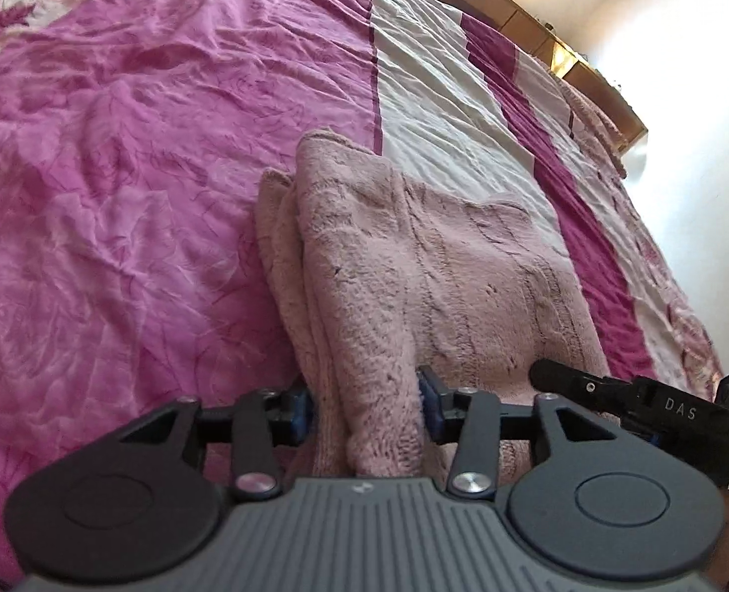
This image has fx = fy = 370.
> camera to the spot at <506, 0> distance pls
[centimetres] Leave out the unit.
171
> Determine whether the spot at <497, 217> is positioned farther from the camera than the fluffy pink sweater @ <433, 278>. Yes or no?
yes
